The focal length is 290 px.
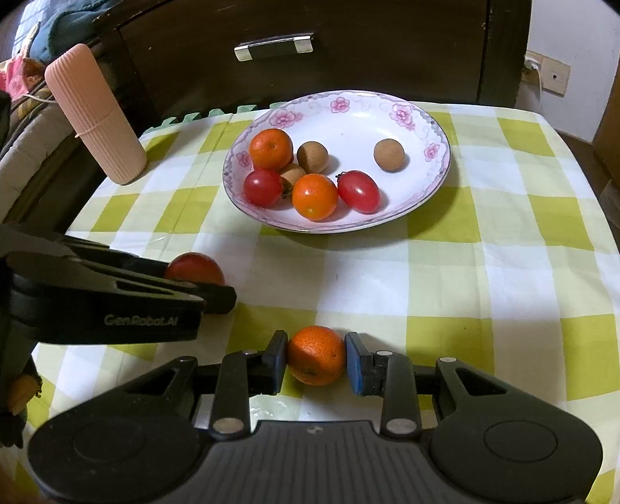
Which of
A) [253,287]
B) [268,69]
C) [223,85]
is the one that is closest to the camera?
[253,287]

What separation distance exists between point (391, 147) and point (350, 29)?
0.156m

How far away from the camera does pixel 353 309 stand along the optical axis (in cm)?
17.9

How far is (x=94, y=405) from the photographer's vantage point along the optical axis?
0.166 ft

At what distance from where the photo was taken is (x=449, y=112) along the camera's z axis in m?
0.268

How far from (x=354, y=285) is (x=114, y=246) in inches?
9.42

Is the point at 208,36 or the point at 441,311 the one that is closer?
the point at 441,311

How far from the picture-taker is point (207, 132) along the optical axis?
33.0 centimetres

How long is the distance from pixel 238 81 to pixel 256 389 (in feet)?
1.177

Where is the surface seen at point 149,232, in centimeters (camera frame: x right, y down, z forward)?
(-15.4, -2.0, 25.2)

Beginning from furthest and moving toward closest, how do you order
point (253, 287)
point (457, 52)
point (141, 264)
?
point (457, 52), point (253, 287), point (141, 264)

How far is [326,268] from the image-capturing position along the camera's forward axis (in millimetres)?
199

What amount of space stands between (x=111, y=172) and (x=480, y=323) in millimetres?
394

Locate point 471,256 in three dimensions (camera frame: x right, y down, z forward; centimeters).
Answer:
(11.0, 0.2, 18.1)

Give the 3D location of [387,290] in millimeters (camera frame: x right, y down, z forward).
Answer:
(49, 24, 182)

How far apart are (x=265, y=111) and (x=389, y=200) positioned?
21.4 centimetres

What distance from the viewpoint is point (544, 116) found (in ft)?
1.710

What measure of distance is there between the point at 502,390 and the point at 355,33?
0.324 meters

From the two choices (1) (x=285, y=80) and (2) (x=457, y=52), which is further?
(1) (x=285, y=80)

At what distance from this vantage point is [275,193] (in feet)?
0.676

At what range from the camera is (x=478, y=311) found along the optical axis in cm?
16.0

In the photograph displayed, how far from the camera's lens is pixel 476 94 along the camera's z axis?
0.258 meters

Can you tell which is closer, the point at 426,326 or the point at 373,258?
the point at 426,326
